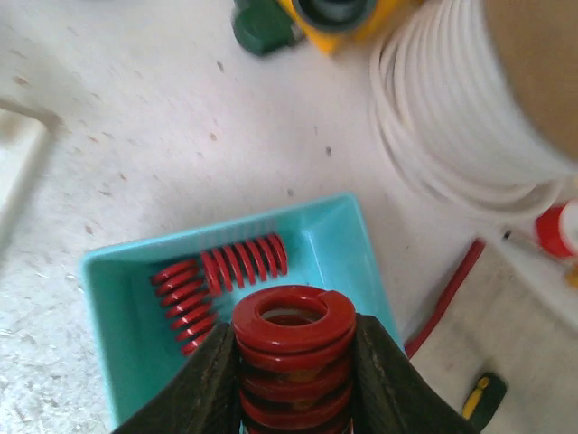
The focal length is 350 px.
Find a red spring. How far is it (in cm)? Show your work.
Position in the image: (293, 330)
Endpoints: (242, 359), (351, 359)
Apparent span = 351 - 242 = 109 px
Actual span ≈ 2.6 cm
Distance from the camera = focal length · actual span / apparent span = 350 · 2.6 / 109 = 8.3 cm
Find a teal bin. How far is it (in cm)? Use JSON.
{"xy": [323, 232], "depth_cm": 23.9}
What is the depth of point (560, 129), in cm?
18.7
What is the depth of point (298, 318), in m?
0.100
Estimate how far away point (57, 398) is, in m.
0.201
